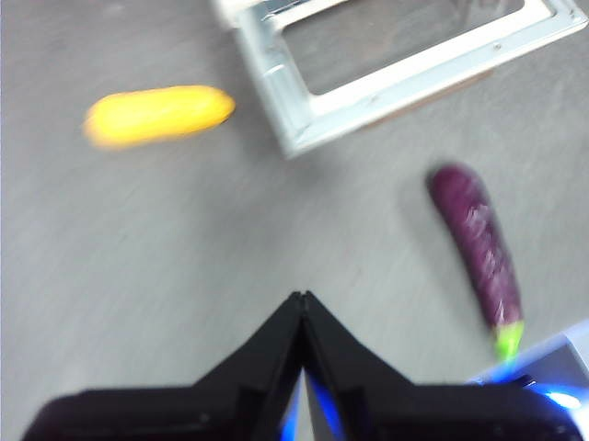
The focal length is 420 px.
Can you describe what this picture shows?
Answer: A view from above a grey surface shows a yellow elongated object, a purple eggplant-like item and a pale-framed panel with a window, with dark gripper fingers at the bottom.
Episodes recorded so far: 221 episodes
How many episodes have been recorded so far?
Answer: 221 episodes
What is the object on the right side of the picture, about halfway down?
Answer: It looks like a toy eggplant, long and dark purple with a green end.
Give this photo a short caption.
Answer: A robot gripper hovers over a grey surface scattered with a few colourful items.
Where along the depth axis is the grey table at column 184, row 239, counting from the camera?
Answer: 42.1 cm
